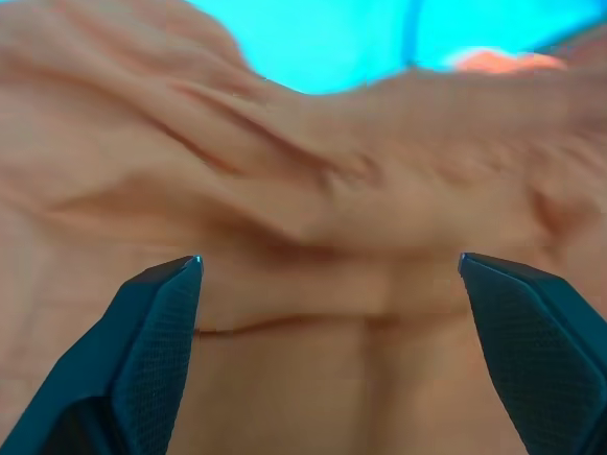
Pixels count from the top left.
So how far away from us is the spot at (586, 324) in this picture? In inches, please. 2.6 in
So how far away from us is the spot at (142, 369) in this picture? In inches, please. 2.6 in
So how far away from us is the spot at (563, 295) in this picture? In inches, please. 2.9 in
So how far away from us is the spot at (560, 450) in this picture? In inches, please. 2.6 in
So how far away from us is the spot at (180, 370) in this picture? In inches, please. 3.6 in
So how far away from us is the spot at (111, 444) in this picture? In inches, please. 2.3 in
